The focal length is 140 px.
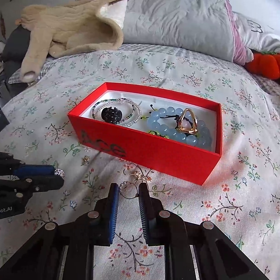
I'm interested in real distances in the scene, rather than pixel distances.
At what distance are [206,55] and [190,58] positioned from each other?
0.245m

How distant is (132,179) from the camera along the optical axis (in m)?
0.154

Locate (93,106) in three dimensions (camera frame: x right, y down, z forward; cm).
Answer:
(-6.6, -4.8, 19.3)

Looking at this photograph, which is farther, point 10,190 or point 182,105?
point 182,105

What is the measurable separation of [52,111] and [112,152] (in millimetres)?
197

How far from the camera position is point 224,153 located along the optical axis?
0.178 metres

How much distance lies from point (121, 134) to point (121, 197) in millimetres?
65

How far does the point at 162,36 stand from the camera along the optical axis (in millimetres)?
548

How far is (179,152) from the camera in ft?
0.405

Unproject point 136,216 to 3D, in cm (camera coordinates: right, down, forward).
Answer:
(-0.3, 7.4, 12.5)

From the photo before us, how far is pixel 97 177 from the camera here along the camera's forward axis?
0.163 meters

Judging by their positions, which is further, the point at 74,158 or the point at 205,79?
the point at 205,79

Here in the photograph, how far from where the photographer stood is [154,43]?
60.6 centimetres

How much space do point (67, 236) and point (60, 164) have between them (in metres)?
0.144

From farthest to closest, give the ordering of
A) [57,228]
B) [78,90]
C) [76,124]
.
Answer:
[78,90] → [76,124] → [57,228]

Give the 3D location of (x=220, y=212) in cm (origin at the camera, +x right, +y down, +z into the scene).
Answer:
(8.9, 7.6, 12.3)

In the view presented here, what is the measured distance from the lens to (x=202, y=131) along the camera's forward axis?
14.7 centimetres

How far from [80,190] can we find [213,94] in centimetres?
35.1

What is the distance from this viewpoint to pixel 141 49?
0.457 meters

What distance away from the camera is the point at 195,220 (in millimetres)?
120

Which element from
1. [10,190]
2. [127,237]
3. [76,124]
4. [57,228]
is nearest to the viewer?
[57,228]

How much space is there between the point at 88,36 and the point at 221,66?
0.695 meters

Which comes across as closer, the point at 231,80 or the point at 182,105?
the point at 182,105
